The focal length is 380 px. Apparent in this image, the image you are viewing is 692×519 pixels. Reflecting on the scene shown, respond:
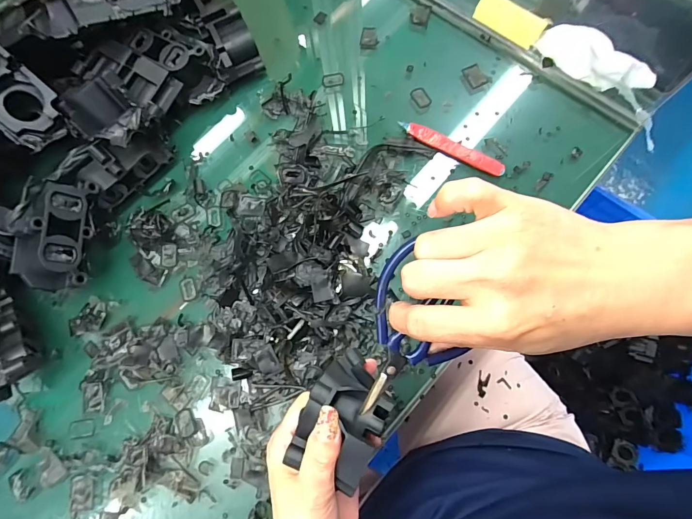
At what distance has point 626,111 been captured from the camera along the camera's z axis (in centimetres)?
40.4

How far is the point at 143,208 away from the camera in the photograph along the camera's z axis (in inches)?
15.74

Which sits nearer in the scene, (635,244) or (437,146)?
(635,244)

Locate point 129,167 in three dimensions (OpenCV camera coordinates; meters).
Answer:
(-0.214, -0.091, 0.380)

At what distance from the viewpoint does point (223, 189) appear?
1.327 ft

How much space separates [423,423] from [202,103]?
0.470 metres

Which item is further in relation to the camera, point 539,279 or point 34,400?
point 34,400

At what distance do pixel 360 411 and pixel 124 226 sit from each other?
0.319 m

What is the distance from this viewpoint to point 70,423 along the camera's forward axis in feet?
1.171

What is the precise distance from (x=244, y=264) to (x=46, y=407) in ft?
0.759

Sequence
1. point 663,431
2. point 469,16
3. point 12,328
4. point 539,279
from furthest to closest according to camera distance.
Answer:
point 663,431, point 469,16, point 12,328, point 539,279

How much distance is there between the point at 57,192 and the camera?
1.105ft

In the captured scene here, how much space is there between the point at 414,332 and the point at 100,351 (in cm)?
32.9

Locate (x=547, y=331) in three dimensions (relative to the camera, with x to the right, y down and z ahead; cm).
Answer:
(9.2, 3.3, 17.7)

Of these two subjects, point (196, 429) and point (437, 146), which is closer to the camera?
point (196, 429)

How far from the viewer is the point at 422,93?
42.9cm

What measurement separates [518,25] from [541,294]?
388mm

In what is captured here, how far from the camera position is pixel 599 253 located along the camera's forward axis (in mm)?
182

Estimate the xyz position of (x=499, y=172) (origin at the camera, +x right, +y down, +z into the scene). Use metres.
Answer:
(0.156, -0.089, 0.392)

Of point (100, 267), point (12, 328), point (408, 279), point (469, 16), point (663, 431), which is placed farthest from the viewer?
point (663, 431)

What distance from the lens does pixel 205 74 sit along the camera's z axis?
0.423 meters

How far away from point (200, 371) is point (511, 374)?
367 millimetres

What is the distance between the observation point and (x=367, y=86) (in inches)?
17.11
